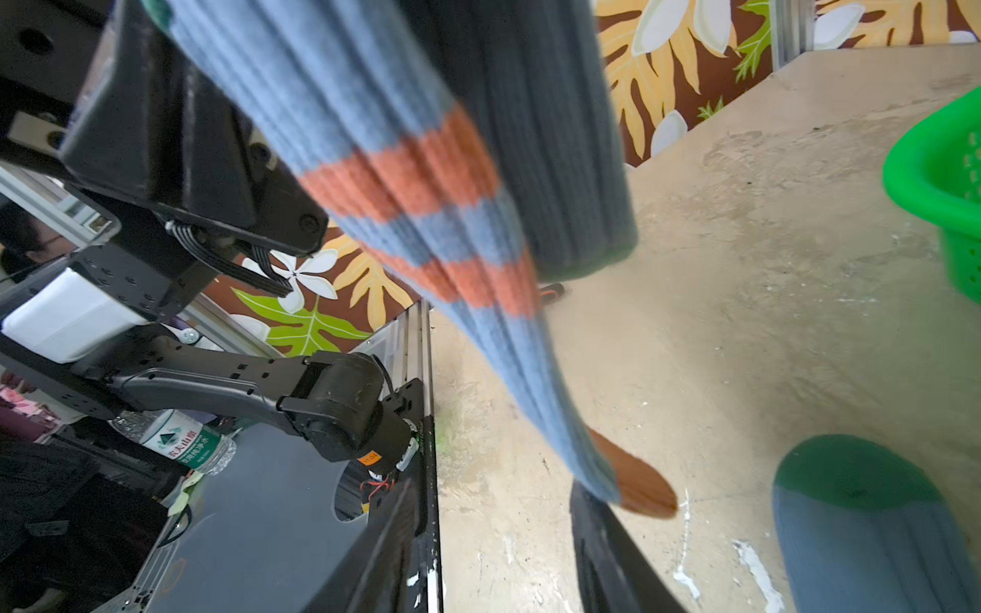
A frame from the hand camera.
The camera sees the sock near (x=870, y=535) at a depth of 0.19 m.
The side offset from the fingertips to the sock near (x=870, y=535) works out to 0.21 m right.
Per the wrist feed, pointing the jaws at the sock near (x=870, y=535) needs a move down.
